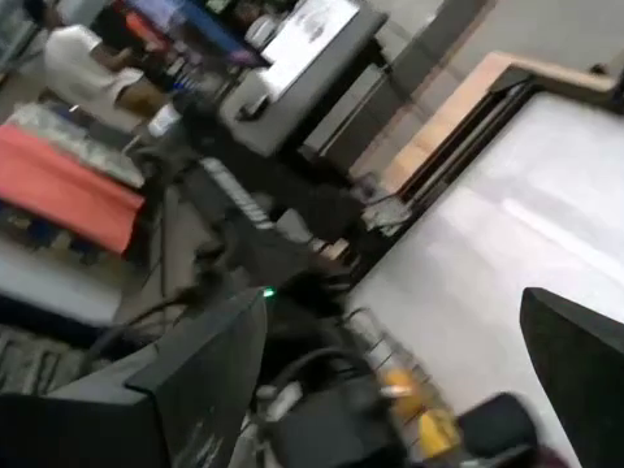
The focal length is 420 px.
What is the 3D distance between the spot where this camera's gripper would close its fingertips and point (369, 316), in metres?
0.582

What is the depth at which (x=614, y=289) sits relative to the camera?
420mm

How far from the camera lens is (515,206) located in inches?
22.39

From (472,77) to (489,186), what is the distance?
27.5cm

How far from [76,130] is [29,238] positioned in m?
1.234

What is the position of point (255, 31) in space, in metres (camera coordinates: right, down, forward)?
(-0.172, -0.631, 1.335)

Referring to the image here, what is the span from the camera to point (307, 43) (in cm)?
107.1

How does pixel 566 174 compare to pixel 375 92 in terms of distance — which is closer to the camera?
pixel 566 174

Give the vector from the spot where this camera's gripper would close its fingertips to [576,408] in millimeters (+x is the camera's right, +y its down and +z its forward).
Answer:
(31, 16, -29)

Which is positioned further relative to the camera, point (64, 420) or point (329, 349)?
point (329, 349)

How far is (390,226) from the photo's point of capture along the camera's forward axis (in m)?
0.712

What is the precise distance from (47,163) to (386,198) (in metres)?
4.592

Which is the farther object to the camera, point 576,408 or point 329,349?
point 329,349

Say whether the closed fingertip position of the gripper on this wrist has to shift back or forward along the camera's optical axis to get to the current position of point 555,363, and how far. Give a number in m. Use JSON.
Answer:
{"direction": "back", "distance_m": 0.023}

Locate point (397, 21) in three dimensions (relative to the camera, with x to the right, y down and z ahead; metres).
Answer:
(0.652, -1.614, 3.140)

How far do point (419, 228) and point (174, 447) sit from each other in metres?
0.661

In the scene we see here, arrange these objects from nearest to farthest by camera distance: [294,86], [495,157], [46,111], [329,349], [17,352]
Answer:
[329,349] < [495,157] < [294,86] < [17,352] < [46,111]

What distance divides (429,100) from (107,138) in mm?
3869

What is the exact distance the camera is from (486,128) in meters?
0.674

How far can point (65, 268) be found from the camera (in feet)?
14.577

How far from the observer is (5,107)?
4780 mm

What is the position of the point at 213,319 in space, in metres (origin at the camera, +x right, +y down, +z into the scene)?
(-0.020, 0.018, 0.089)

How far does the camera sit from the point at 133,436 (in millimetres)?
56

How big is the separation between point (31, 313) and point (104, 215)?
4225 millimetres

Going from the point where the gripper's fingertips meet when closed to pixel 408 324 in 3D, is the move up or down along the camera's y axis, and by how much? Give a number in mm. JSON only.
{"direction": "down", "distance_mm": 113}

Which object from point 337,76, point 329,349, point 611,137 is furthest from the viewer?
point 337,76

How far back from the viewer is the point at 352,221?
0.679m
